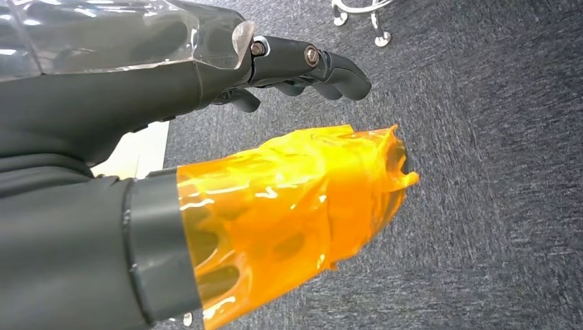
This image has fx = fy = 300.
Estimate how far from the lens pixel (x=445, y=303) is. I need it in centimetres. Answer: 60.1 cm.
What's the z-distance of pixel (x=520, y=280) from the camera in centimetres? Answer: 54.3 cm.
From where this photo was taken, how far away is pixel (x=532, y=145) in centimetres? Answer: 59.1 cm.
Kindly provide the distance between pixel (x=501, y=279) and pixel (x=454, y=307). I need it in centimetres. Answer: 10.5 cm.
Let me know the depth of pixel (x=496, y=278). I need it in centimetres. Answer: 56.5 cm.
Please estimate how far pixel (x=496, y=278) lies from pixel (x=569, y=256). I need it in centimetres. Answer: 12.2 cm.
What's the z-distance of pixel (x=569, y=256) from the camera in centimetres? Answer: 51.5 cm.
Depth to pixel (x=454, y=307), please. I need it in centimetres. Answer: 59.0 cm.
